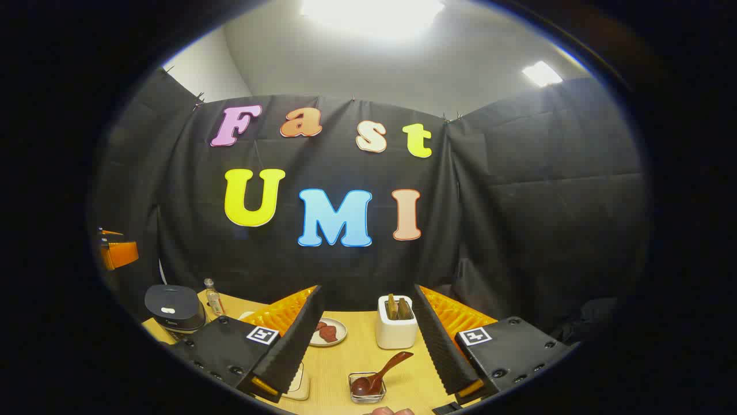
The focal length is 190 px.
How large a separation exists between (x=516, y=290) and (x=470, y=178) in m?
0.77

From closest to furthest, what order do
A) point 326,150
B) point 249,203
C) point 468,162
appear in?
point 249,203, point 326,150, point 468,162

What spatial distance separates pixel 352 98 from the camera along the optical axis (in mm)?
989

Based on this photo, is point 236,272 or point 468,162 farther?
point 468,162

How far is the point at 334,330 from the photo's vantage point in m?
0.55

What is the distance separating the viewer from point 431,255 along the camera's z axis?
0.97 meters

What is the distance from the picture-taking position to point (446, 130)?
117.7 cm

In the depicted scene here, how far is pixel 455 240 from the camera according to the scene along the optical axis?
979mm

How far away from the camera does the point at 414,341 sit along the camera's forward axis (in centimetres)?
48.1

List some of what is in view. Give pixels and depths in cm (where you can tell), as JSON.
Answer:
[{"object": "white chopstick holder", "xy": [397, 328], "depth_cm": 43.7}, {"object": "small glass dish", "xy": [368, 385]}, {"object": "small bottle", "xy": [213, 296]}, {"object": "cooker", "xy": [175, 306]}]

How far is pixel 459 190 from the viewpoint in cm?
105.0

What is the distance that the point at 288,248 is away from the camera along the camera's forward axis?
0.80 meters

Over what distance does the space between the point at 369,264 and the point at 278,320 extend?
2.743 ft

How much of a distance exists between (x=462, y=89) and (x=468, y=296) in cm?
204.8

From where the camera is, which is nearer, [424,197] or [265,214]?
[265,214]

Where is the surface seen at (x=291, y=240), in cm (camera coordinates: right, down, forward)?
(-36.7, 15.1, 80.8)

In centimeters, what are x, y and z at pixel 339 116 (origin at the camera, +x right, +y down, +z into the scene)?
(-17.5, -62.1, 93.1)

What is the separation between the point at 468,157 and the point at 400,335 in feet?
3.68
